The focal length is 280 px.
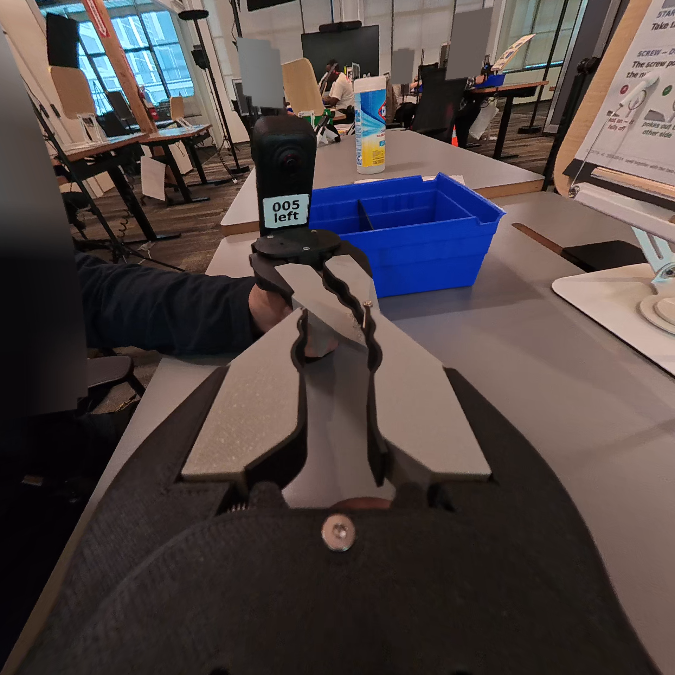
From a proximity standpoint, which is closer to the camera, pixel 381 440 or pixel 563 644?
pixel 563 644

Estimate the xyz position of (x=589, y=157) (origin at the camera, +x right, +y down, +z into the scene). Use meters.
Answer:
(0.263, -0.188, 0.296)

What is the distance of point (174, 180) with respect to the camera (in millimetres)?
4246

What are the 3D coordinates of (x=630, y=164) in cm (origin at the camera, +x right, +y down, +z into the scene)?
(26.9, -15.9, 26.0)

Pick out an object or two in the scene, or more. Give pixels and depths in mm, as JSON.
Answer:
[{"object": "white stand", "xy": [602, 310], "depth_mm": 329}, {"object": "wipes canister", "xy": [369, 124], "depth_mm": 767}, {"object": "blue divided bin", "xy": [420, 255], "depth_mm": 345}, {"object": "screw", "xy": [365, 314], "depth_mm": 126}]

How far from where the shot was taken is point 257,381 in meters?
0.088

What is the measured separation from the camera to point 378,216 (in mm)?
501

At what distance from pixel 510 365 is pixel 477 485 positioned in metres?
0.270

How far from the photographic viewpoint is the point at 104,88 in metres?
4.276

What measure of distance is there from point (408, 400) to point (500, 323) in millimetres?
310

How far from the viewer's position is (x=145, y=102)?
3.960 meters

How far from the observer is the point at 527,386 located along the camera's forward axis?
0.267m

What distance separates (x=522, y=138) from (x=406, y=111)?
1.870 meters

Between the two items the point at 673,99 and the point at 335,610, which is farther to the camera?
the point at 673,99

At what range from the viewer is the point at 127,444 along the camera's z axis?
263 millimetres

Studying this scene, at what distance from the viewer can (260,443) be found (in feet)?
0.227

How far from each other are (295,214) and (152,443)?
225 millimetres
